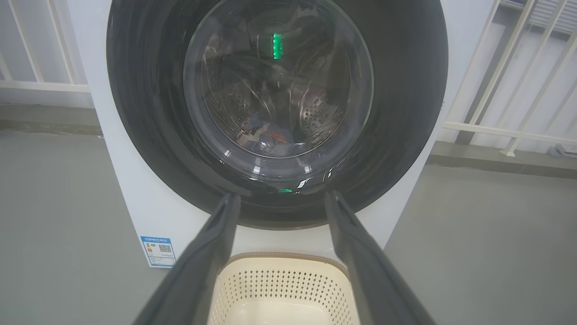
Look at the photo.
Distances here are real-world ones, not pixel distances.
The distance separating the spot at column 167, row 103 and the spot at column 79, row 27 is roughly 14.9 cm.
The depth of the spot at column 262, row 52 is 35.1 cm.
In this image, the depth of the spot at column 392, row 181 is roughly 38.4 cm.
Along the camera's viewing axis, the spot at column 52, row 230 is 63.0 cm out.
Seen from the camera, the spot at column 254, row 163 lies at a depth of 43.8 cm.
